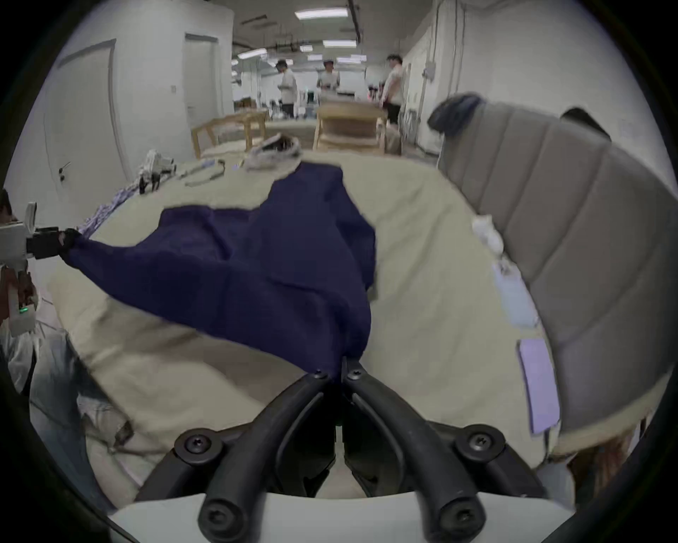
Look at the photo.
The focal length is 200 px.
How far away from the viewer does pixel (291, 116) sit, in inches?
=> 90.7 inches
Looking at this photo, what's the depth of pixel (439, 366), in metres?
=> 0.220 metres
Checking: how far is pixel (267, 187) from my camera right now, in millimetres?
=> 536 millimetres
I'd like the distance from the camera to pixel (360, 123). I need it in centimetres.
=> 123.7 centimetres
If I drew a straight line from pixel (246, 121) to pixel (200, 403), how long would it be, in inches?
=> 56.9 inches
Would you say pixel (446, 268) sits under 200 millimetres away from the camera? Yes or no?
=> No
